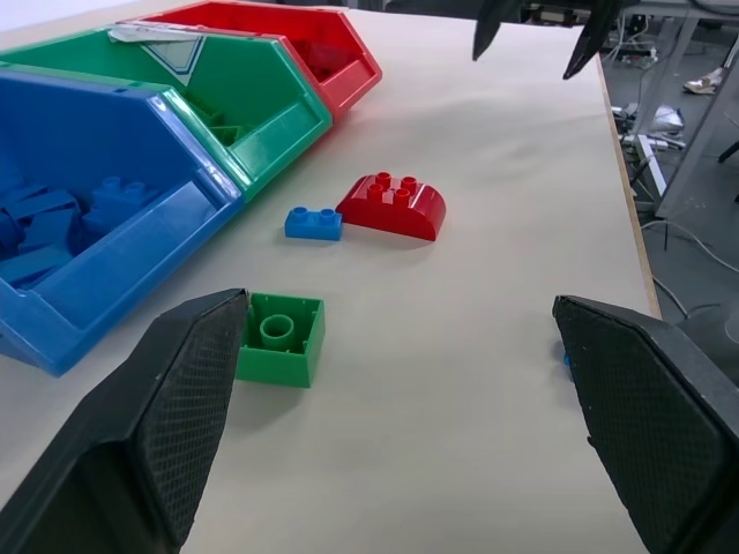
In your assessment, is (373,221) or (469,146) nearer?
(373,221)

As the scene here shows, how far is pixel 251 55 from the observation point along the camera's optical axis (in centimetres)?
31.3

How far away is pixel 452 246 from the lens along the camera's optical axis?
24.9 centimetres

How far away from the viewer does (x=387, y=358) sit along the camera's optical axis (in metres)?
0.187

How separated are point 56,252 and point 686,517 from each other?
25.4 centimetres

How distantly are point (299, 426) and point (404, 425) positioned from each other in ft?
0.124

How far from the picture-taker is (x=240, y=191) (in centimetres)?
23.7

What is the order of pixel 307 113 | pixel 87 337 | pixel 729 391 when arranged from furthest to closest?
pixel 307 113, pixel 87 337, pixel 729 391

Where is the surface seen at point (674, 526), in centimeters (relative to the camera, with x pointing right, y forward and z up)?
(4.3, 6.4, -3.5)

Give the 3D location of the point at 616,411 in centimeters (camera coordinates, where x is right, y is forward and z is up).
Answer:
(4.2, 7.7, -2.3)

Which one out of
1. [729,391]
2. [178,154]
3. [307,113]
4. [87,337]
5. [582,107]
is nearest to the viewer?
[729,391]

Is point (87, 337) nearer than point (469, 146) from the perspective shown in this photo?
Yes

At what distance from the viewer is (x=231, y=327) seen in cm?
8.9

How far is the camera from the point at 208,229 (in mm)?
214

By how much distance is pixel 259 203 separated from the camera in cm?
28.5

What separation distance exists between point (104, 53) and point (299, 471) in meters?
0.324

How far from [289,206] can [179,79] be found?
6.03 inches

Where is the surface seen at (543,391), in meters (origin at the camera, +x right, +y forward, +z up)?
(0.067, 0.174, -0.044)

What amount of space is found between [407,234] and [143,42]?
0.819ft

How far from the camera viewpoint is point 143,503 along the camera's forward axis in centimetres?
6.0

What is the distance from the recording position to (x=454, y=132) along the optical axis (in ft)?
1.211

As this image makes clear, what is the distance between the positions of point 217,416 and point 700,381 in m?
0.077

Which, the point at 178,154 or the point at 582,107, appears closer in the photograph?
the point at 178,154
